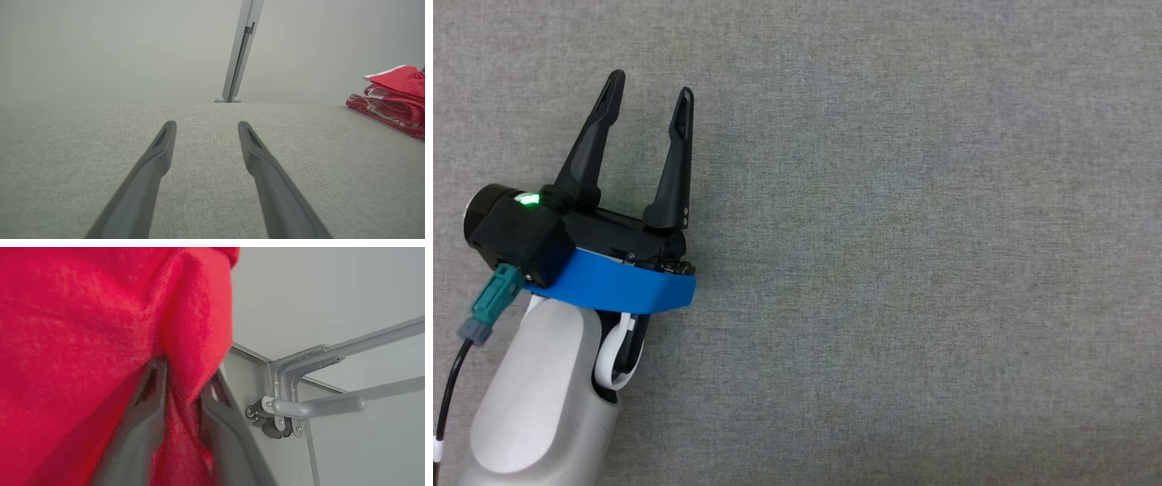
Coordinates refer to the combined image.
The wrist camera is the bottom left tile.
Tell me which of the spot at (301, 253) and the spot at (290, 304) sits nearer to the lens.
The spot at (301, 253)
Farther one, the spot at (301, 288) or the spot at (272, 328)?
The spot at (272, 328)
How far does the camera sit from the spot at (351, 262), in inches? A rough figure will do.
Approx. 21 inches
